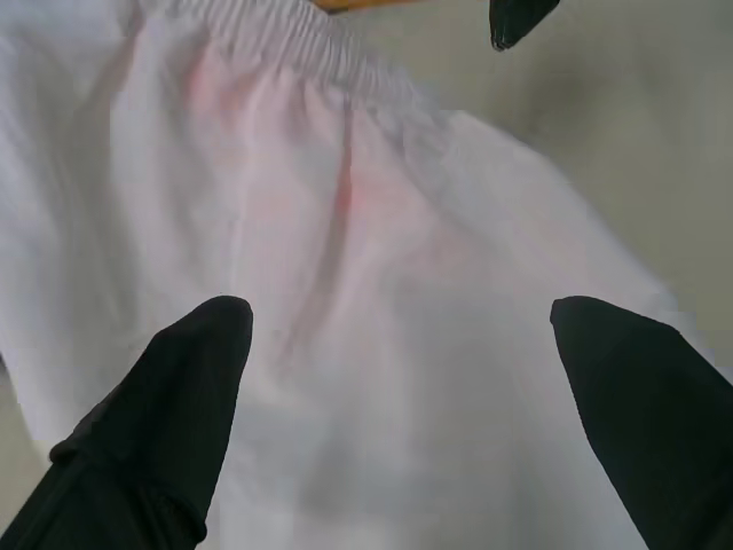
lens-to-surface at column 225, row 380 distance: 8.2 cm
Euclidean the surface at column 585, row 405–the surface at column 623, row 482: 1.5 cm
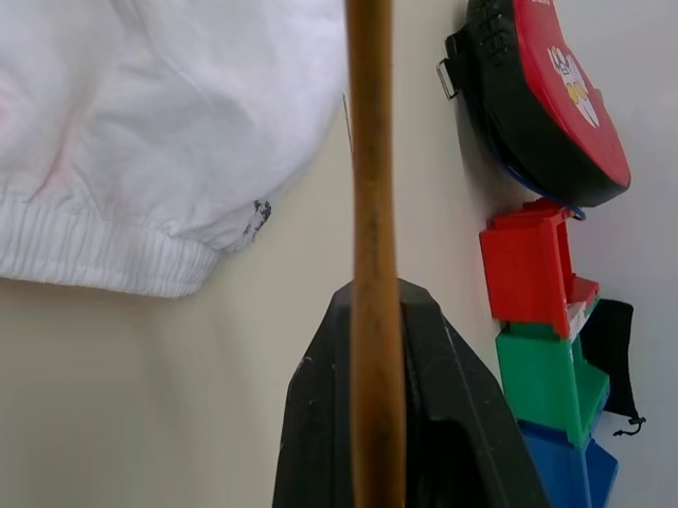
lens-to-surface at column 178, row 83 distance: 15.3 cm
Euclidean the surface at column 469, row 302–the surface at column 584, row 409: 20.5 cm
